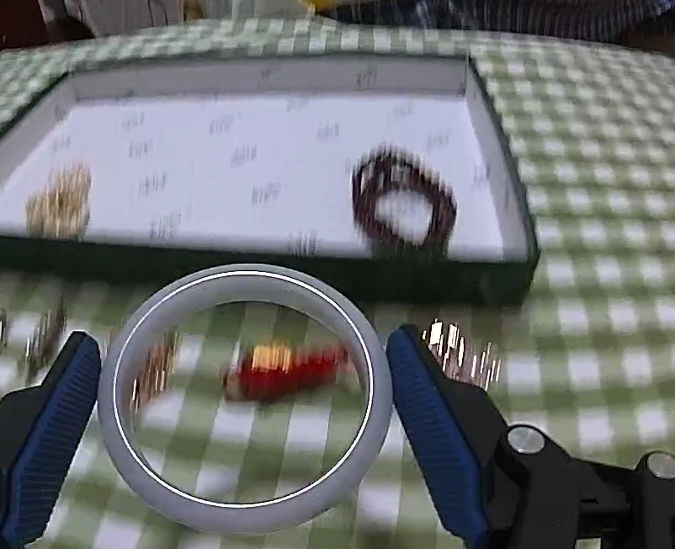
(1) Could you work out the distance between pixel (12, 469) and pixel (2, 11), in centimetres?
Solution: 228.6 centimetres
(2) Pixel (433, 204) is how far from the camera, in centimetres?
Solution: 27.5 centimetres
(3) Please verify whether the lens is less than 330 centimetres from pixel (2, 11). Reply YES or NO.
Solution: YES
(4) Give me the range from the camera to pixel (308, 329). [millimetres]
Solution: 226 millimetres
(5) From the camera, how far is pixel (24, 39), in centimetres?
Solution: 172.3 centimetres
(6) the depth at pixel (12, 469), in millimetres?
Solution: 67 millimetres
